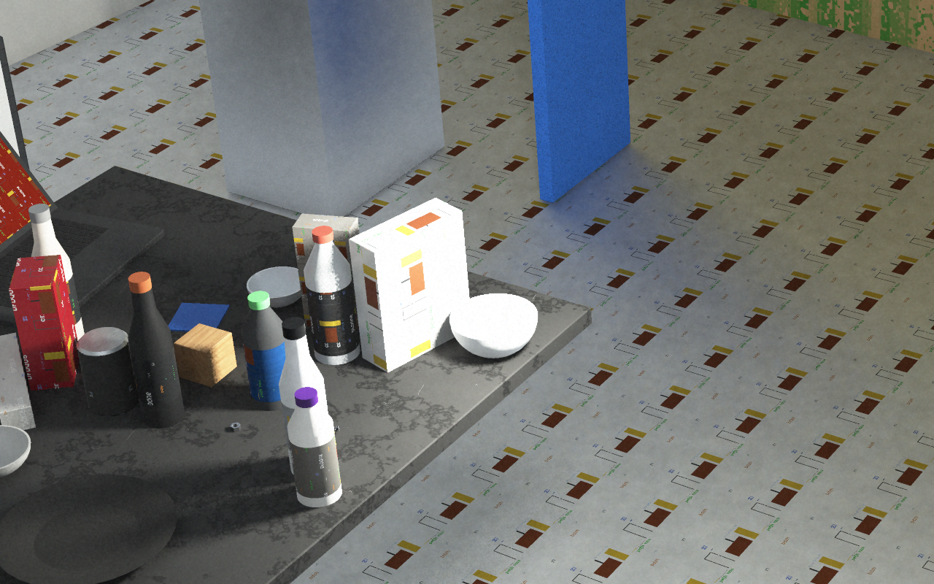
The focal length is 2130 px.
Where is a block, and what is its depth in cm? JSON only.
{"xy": [205, 355], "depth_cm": 306.0}
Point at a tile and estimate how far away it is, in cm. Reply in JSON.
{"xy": [197, 316], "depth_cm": 325.7}
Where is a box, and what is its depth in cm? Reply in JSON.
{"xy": [44, 322], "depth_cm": 305.6}
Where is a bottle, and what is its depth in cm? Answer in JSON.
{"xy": [153, 358], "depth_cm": 294.7}
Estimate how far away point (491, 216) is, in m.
4.89
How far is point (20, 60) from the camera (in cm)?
583.7
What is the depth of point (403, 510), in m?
3.95
